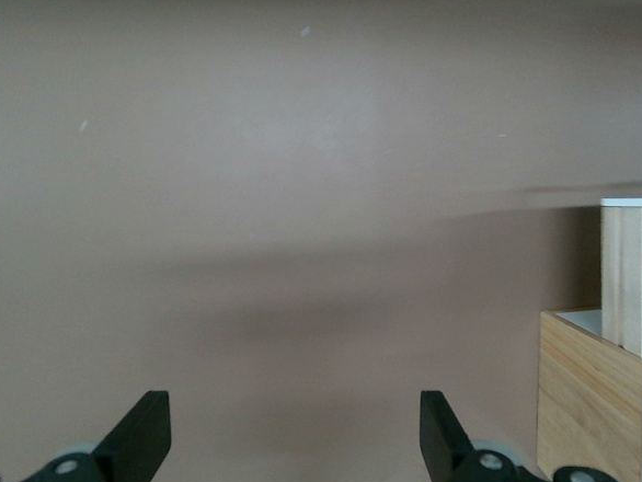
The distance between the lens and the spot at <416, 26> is 563 mm.
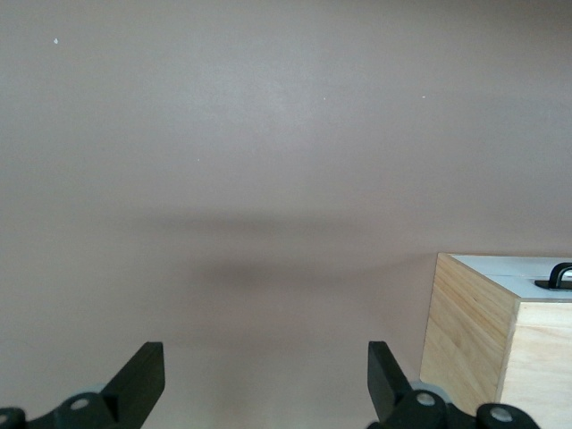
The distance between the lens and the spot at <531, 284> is 483 mm.
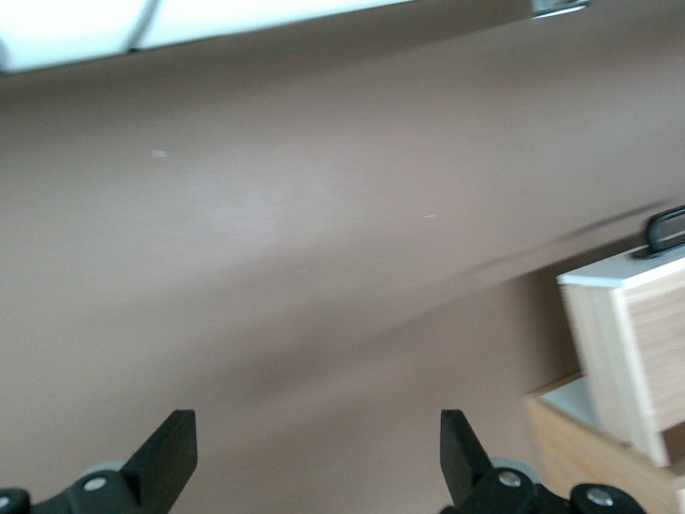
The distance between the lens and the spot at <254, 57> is 442 mm.
